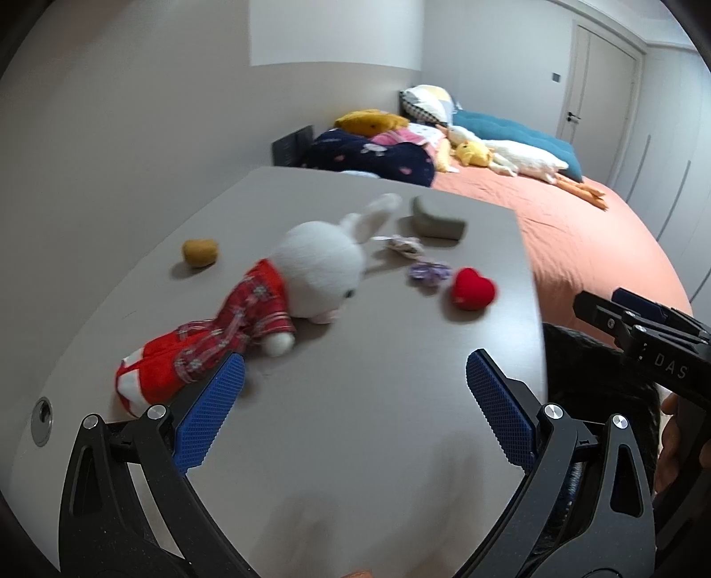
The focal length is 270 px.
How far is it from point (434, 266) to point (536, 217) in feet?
3.351

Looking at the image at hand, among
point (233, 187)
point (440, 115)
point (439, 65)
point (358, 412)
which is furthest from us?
point (439, 65)

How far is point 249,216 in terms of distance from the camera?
37.1cm

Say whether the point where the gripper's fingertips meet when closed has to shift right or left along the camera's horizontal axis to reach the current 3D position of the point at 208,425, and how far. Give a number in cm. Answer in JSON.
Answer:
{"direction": "left", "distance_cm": 5.1}

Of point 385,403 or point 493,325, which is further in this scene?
point 493,325

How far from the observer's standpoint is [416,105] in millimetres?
1497

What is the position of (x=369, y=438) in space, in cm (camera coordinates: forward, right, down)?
(17.1, 0.8, 10.9)

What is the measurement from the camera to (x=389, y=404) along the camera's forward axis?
0.190m

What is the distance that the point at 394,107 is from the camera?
1.428 metres

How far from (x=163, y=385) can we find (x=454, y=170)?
55.21 inches

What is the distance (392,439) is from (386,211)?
182 mm

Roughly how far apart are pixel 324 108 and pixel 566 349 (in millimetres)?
806

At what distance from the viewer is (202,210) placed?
38.9 centimetres

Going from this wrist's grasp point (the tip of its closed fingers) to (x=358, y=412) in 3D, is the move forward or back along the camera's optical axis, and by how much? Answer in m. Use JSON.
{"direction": "forward", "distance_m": 0.055}

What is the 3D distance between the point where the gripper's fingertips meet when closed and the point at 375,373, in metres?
0.087

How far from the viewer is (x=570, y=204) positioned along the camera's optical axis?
1.107m

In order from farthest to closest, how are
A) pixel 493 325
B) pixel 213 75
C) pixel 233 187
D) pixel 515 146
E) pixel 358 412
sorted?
pixel 515 146 > pixel 233 187 > pixel 213 75 > pixel 493 325 > pixel 358 412

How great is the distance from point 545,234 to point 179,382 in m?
1.174

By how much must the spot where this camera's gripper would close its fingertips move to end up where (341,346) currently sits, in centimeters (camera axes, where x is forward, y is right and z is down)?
(9.6, -1.4, 1.8)

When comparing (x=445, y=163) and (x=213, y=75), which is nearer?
(x=213, y=75)

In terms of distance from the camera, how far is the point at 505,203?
1033 mm

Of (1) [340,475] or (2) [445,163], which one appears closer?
(1) [340,475]

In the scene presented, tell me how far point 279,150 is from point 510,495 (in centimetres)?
67.8

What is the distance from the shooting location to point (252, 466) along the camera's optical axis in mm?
150

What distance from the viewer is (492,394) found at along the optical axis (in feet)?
0.281

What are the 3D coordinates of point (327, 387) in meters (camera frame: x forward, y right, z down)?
(0.199, -0.024, 0.080)

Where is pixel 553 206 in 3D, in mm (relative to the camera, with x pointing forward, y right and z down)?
(1063, 956, -375)
